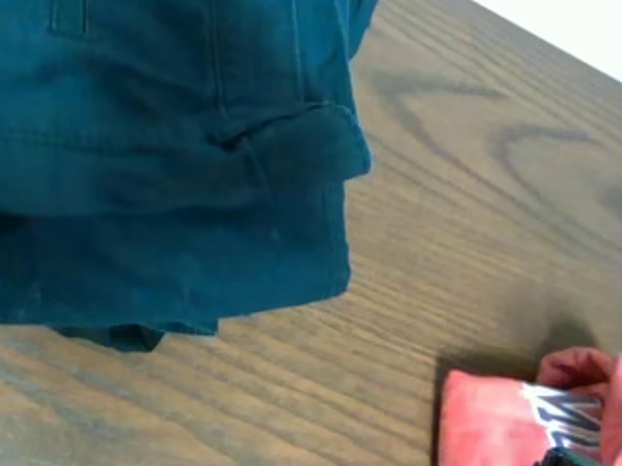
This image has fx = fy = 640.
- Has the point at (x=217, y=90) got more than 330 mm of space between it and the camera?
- No.
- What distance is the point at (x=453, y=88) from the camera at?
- 452 mm.
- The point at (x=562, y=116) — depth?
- 495 mm.
